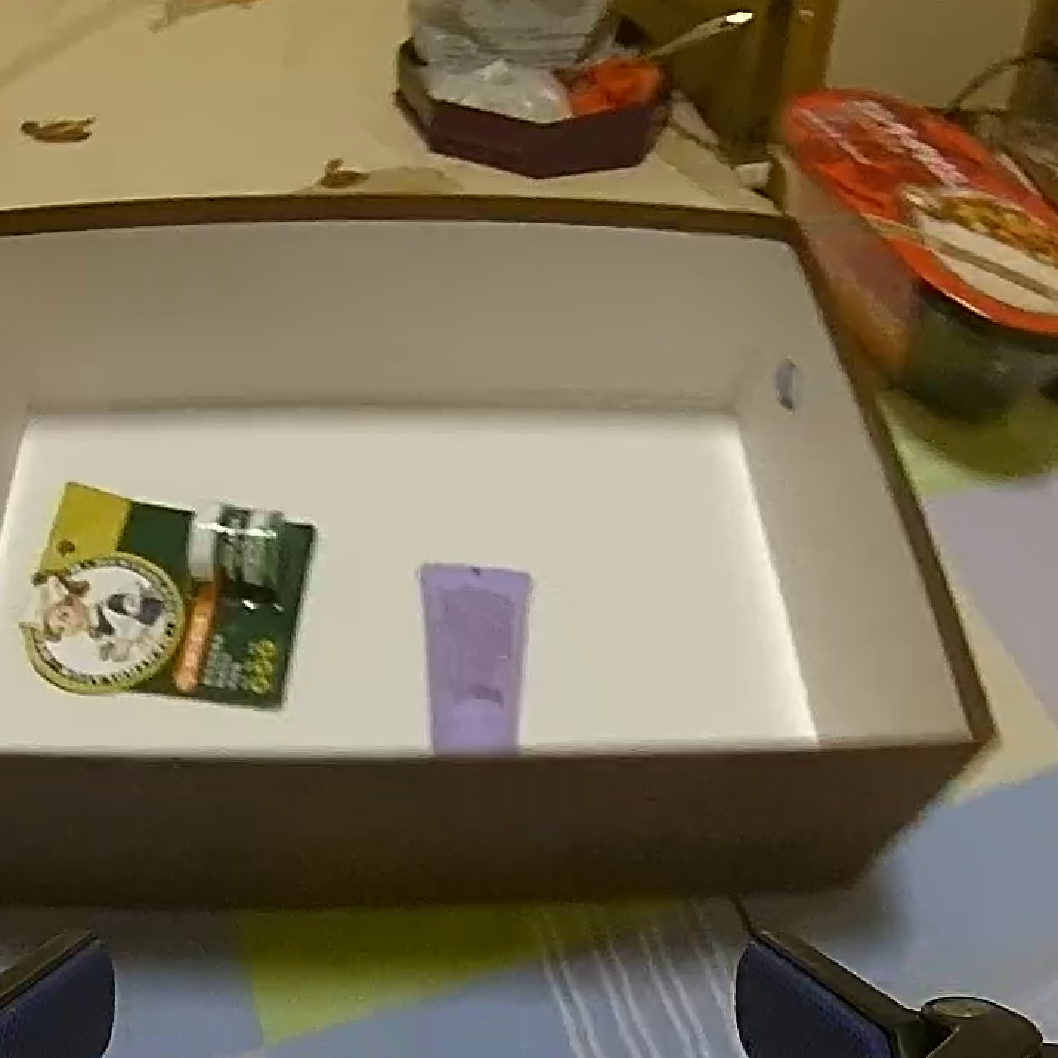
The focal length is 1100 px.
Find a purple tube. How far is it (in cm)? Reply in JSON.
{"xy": [479, 652], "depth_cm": 41.0}
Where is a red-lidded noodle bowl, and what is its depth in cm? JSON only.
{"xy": [952, 235], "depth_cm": 44.0}
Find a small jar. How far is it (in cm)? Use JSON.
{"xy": [237, 550], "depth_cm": 41.6}
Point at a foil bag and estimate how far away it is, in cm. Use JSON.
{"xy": [538, 73], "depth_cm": 106.6}
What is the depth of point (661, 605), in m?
0.437
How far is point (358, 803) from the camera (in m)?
0.289
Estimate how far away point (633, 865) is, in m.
0.331
